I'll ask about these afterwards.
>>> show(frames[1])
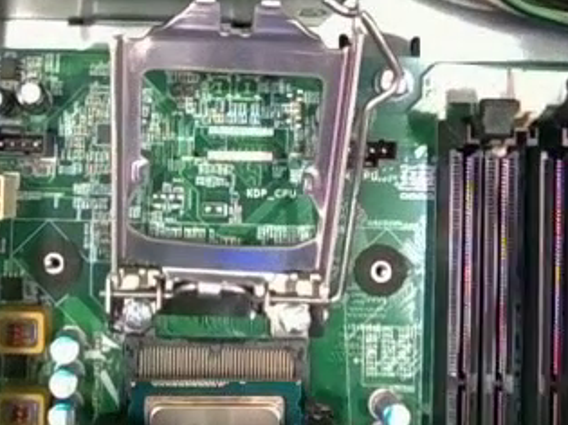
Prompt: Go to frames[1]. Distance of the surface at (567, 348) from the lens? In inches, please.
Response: 6.7

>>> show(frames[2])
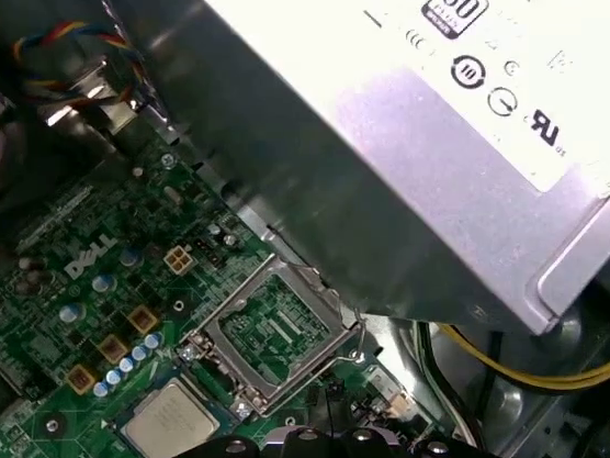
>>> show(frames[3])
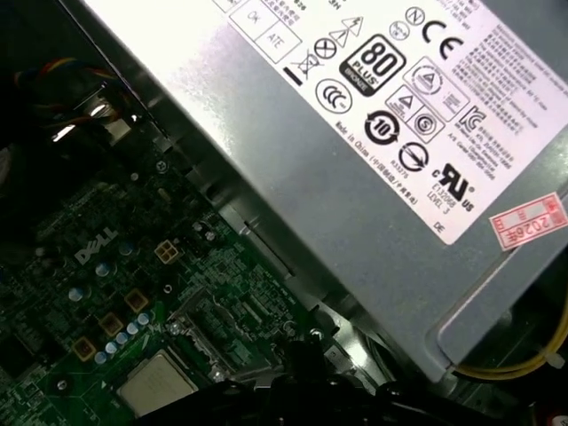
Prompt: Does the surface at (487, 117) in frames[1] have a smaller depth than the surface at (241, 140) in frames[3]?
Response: no

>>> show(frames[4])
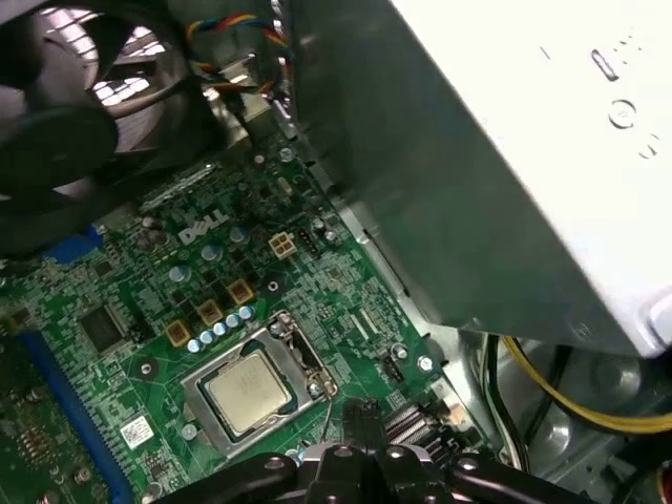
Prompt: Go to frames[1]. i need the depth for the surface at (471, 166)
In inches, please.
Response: 6.6

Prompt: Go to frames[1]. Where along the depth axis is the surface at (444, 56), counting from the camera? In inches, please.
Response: 7.0

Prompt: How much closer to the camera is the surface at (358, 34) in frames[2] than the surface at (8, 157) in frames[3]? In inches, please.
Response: 2.3

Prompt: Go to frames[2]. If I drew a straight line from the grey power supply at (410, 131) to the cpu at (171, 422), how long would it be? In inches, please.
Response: 6.8

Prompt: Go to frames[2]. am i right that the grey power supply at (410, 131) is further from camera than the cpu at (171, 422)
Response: no

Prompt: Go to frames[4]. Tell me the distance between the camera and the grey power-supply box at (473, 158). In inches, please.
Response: 3.6

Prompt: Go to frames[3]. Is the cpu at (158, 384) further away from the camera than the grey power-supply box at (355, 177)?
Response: yes

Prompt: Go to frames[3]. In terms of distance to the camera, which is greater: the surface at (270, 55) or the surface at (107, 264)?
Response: surface at (107, 264)

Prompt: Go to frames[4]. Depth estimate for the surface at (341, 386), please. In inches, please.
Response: 8.3

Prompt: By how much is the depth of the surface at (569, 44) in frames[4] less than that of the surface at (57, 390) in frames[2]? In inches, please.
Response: 4.3

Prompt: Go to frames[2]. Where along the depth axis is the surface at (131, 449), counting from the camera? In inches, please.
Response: 7.5

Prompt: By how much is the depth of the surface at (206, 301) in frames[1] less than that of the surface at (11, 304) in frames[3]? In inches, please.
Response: 1.2

